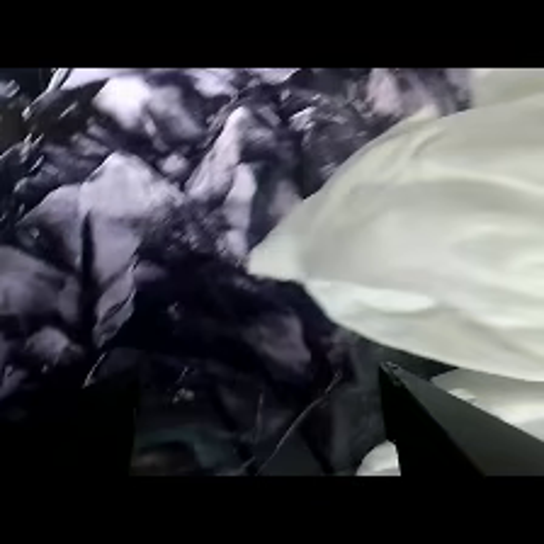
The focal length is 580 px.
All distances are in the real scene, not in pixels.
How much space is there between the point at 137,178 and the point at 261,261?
0.262 ft

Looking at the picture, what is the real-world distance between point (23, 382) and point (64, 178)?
10.4cm

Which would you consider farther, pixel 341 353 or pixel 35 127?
pixel 341 353

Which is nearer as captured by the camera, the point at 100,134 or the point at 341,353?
the point at 100,134

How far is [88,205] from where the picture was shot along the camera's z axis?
271 mm

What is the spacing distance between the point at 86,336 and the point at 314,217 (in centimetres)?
13.4

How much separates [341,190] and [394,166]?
0.033m

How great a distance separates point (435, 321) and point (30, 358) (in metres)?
0.235

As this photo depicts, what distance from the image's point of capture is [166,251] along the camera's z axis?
293mm

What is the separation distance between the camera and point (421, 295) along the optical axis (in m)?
0.348

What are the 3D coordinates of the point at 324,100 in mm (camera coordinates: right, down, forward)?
(35, -91, 291)

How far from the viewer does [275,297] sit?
326 millimetres

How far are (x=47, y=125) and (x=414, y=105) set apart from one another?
185mm

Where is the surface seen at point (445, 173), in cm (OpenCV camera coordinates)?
(10.6, -6.1, 32.5)

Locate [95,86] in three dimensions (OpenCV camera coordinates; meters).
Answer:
(-0.069, -0.085, 0.253)

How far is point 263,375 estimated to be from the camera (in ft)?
1.129

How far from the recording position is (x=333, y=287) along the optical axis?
333mm

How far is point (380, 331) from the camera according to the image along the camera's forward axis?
356 millimetres

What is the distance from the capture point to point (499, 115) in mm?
324

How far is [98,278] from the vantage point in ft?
0.934
